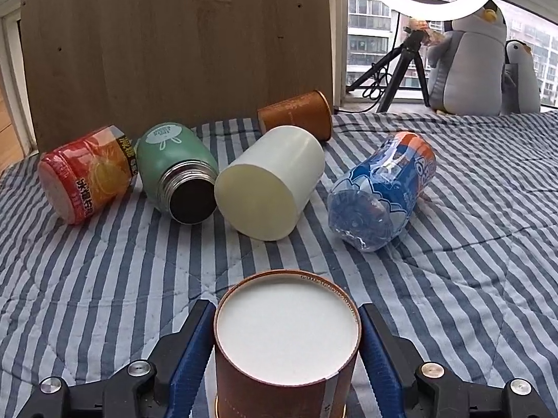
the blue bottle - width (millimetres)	58
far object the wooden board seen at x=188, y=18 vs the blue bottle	wooden board
